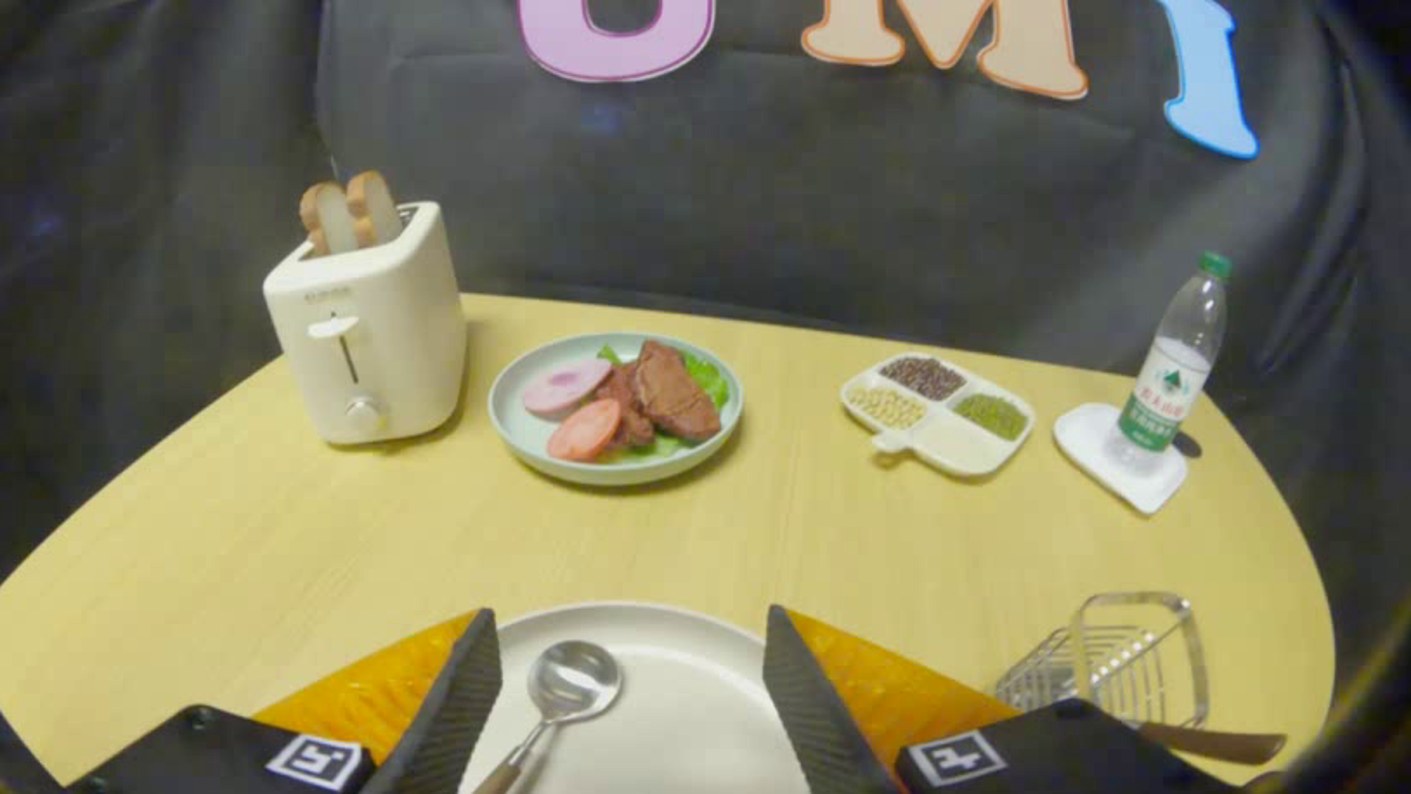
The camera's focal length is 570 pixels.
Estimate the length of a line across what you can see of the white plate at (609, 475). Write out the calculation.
Actual span ~ 21.4 cm
Opposite edges: (489, 408), (741, 408)
Span in pixels = 741 - 489 = 252 px
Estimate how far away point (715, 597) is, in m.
0.316
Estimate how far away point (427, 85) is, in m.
0.637
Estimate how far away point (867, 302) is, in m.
0.682
